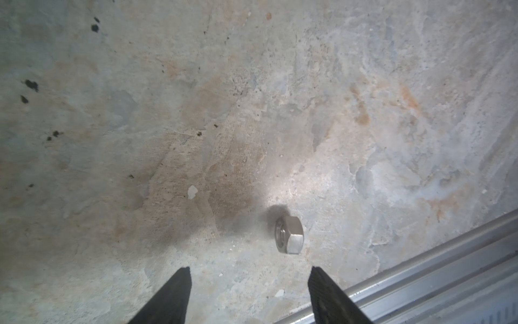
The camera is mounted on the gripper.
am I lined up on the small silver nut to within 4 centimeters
yes
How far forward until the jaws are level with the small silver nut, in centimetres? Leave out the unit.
3.8
